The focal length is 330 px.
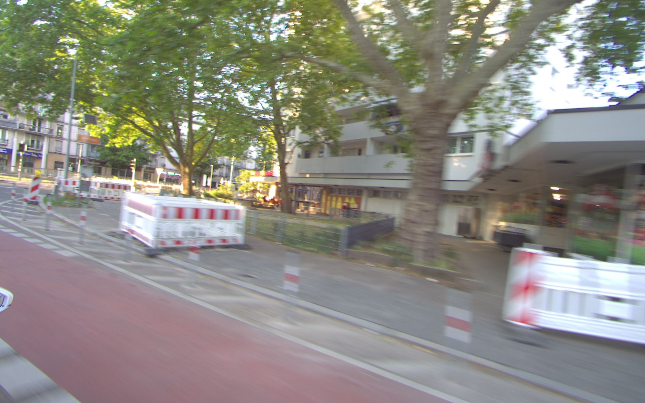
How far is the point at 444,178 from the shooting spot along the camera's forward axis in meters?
7.78

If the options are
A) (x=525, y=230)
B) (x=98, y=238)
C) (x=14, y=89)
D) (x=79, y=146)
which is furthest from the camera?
(x=79, y=146)

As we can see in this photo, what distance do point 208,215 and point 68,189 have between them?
15.6 meters

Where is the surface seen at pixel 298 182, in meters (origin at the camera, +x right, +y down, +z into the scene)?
(-2.38, -2.61, 31.54)

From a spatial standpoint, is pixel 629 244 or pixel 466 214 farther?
pixel 466 214

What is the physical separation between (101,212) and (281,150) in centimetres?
1552

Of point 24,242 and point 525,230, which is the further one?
point 525,230

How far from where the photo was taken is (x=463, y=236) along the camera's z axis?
795 inches

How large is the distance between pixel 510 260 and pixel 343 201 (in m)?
19.2

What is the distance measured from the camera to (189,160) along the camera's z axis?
28.5 m

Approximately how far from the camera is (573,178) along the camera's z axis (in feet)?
33.0

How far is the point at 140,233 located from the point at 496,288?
8060mm

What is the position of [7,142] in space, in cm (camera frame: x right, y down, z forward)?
(-5137, -1064, 5385)

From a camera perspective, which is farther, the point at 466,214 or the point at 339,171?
the point at 339,171

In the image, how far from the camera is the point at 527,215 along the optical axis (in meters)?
13.7

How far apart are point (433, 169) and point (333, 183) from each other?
20.2 meters

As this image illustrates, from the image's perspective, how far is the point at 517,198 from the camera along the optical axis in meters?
18.8

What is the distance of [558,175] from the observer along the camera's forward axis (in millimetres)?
9944

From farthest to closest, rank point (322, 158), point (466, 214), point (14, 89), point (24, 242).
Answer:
point (322, 158)
point (14, 89)
point (466, 214)
point (24, 242)

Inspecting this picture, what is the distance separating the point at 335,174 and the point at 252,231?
773 inches

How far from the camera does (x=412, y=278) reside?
7.08 metres

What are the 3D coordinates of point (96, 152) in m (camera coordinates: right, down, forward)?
(-44.18, -10.87, 64.55)

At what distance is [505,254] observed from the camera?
40.2 feet
